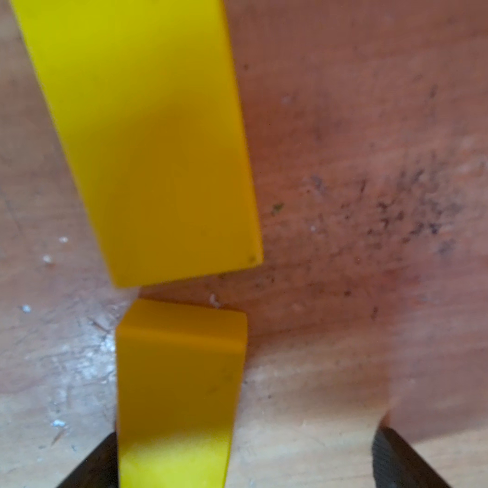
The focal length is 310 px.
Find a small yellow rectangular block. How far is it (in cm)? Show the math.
Pixel: (177, 412)
Opposite edges: (117, 406), (235, 418)
Span in pixels = √((235 - 117)² + (418 - 406)²) = 119 px
Physical span ≈ 2.8 cm
Distance from the camera = focal length × physical span / span in pixels = 310 × 2.8 / 119 = 7.3 cm
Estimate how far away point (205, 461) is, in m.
0.078
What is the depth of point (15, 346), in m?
0.085
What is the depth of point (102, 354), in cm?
8.5
